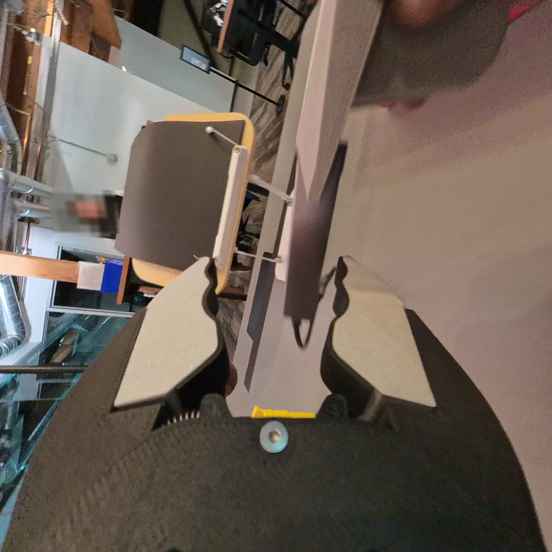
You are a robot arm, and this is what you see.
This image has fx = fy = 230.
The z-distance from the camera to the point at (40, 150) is 3.27m.
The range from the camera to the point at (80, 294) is 4.10m.
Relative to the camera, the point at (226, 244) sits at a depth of 0.40m.
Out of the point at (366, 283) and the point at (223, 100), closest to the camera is the point at (366, 283).
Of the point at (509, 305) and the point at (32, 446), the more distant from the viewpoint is the point at (32, 446).
